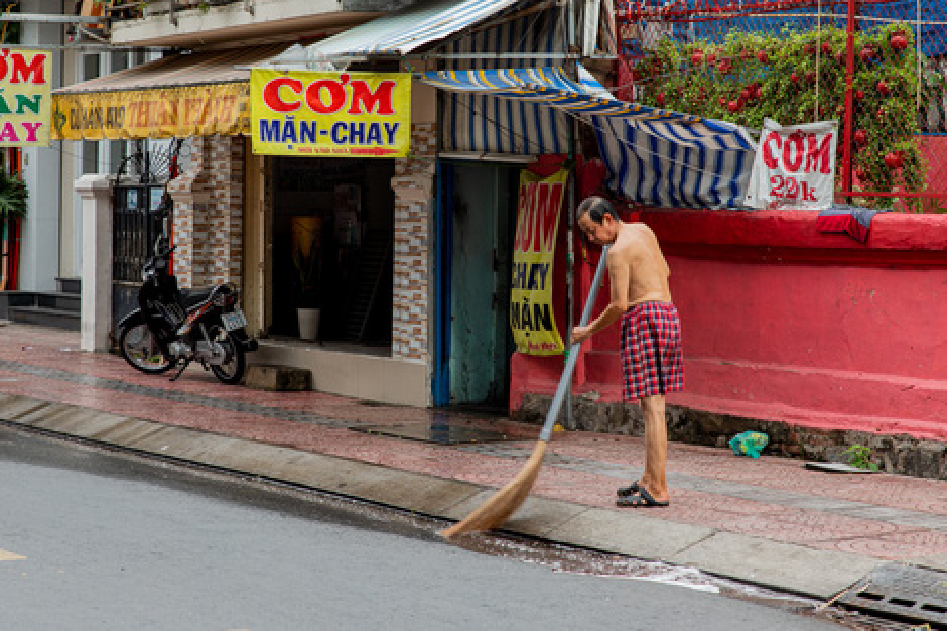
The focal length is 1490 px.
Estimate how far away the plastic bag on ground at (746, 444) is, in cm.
1089.1
